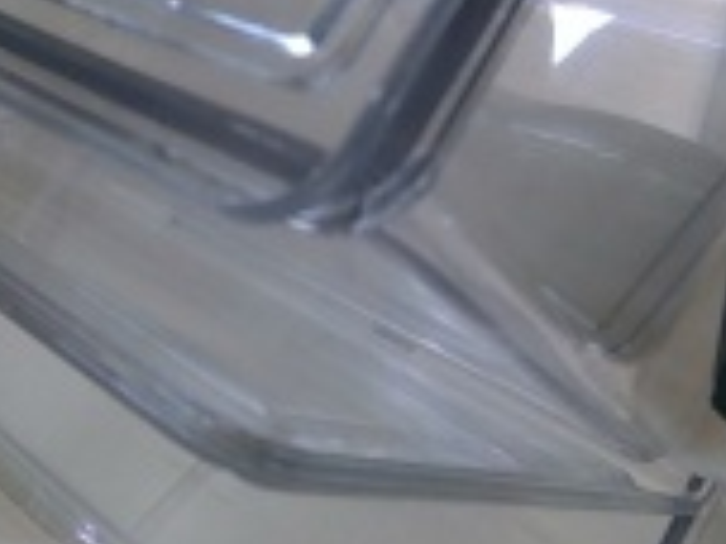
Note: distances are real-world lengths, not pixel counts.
(1) What is the direct line distance between the point at column 164, row 517 and the point at column 322, row 532?
Solution: about 43 millimeters
(2) Distance from the point at column 503, row 541 to the point at column 308, row 503?
Solution: about 50 millimeters
(3) If I'm looking through this camera, how far away is the point at column 322, row 532?
Solution: about 272 millimeters
(4) Less than 200 millimeters from the camera: is that where the point at column 503, row 541 is?
Solution: no
(5) Need depth of the point at column 308, row 503 from the camera.
Solution: about 279 millimeters
(6) I'm checking: the point at column 164, row 517 further than 500 millimeters from the camera?
Solution: no
